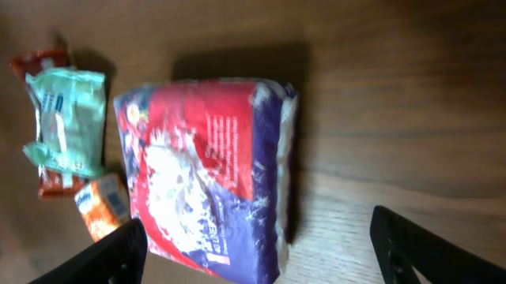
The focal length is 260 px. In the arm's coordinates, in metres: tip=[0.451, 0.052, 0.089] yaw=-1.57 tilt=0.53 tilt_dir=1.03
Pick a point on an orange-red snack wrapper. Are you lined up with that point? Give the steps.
Orange-red snack wrapper: pixel (100, 199)
Spot straight below the gripper: (312, 170)
Offset right in the picture ≈ -0.206 m
Offset up in the picture ≈ -0.052 m
Picture right, in the arm's axes = (cos(yaw), sin(yaw)) = (cos(-1.57), sin(-1.57)) = (0.001, -1.000)
Picture up, in the arm's axes = (-sin(yaw), cos(yaw)) = (1.000, 0.001)
Move = offset right × picture right + offset up × picture up = -0.206 × (0.001, -1.000) + (-0.052) × (1.000, 0.001) = (-0.052, 0.206) m
New position = tip + move = (0.451, 0.052) + (-0.052, 0.206) = (0.399, 0.258) m
Length of the move = √((-0.052)² + 0.206²) = 0.212 m
Lined up (within 0.02 m)? 0.212 ≥ 0.02, so no
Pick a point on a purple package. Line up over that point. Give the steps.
Purple package: pixel (206, 129)
Spot straight below the gripper: (312, 170)
Offset right in the picture ≈ -0.048 m
Offset up in the picture ≈ 0.032 m
Picture right, in the arm's axes = (cos(yaw), sin(yaw)) = (cos(-1.57), sin(-1.57)) = (0.001, -1.000)
Picture up, in the arm's axes = (-sin(yaw), cos(yaw)) = (1.000, 0.001)
Move = offset right × picture right + offset up × picture up = -0.048 × (0.001, -1.000) + 0.032 × (1.000, 0.001) = (0.032, 0.048) m
New position = tip + move = (0.451, 0.052) + (0.032, 0.048) = (0.483, 0.100) m
Length of the move = √(0.032² + 0.048²) = 0.058 m
Lined up before the move (within 0.02 m)? 0.058 ≥ 0.02, so no
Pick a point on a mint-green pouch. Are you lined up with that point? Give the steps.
Mint-green pouch: pixel (67, 89)
Spot straight below the gripper: (312, 170)
Offset right in the picture ≈ -0.225 m
Offset up in the picture ≈ 0.058 m
Picture right, in the arm's axes = (cos(yaw), sin(yaw)) = (cos(-1.57), sin(-1.57)) = (0.001, -1.000)
Picture up, in the arm's axes = (-sin(yaw), cos(yaw)) = (1.000, 0.001)
Move = offset right × picture right + offset up × picture up = -0.225 × (0.001, -1.000) + 0.058 × (1.000, 0.001) = (0.058, 0.225) m
New position = tip + move = (0.451, 0.052) + (0.058, 0.225) = (0.509, 0.277) m
Length of the move = √(0.058² + 0.225²) = 0.232 m
Lined up (within 0.02 m)? 0.232 ≥ 0.02, so no
